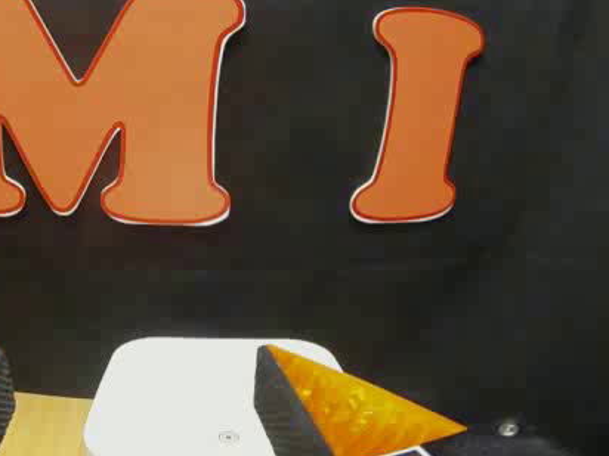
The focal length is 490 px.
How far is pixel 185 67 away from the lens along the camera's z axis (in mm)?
443

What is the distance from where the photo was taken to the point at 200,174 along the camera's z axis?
1.636ft

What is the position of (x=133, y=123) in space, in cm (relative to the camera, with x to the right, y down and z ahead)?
(-17.2, -12.2, 45.0)

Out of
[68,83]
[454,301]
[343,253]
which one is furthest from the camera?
[454,301]

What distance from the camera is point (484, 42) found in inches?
21.63

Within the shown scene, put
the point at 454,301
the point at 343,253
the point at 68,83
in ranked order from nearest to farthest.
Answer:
1. the point at 68,83
2. the point at 343,253
3. the point at 454,301

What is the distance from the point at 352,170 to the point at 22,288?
43.6 centimetres

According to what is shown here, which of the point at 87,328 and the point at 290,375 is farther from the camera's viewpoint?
the point at 87,328

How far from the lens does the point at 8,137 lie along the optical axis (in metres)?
0.414

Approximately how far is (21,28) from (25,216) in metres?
0.241

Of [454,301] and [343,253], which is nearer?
[343,253]

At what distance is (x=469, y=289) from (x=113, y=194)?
1.809 feet

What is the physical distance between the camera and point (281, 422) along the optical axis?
12.9cm

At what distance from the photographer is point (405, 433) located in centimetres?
10.9

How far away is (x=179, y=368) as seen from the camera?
0.383m

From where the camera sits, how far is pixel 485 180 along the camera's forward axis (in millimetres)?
633

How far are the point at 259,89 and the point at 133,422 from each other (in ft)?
1.252

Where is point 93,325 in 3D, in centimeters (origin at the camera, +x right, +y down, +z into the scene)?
(-26.1, 15.2, 56.1)

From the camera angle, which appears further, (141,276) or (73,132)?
(141,276)

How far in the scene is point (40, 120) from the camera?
41.6cm

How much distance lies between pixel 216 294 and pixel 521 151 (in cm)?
47.9

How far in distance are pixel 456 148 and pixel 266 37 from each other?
0.294m

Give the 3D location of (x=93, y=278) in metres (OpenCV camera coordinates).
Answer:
(-0.246, 0.074, 0.526)
